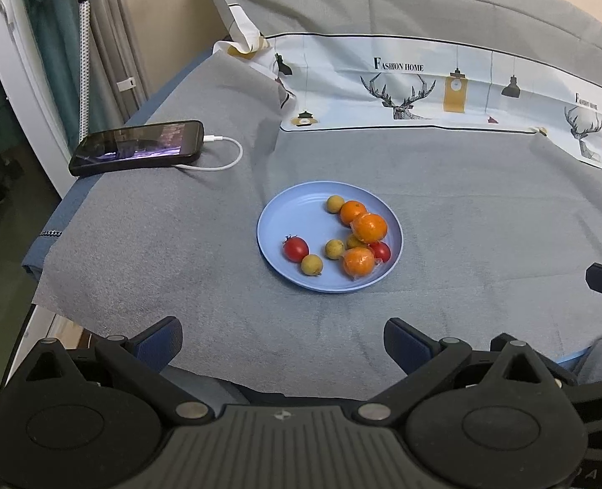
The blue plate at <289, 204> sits 458 mm from the camera.
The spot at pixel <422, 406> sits 60 mm from the camera.
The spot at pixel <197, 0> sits 669 mm from the camera.
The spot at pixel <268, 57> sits 564 mm from the camera.
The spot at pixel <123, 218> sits 254 mm from the camera.
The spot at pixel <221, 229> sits 337 mm from the camera.
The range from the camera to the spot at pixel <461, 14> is 502 mm.
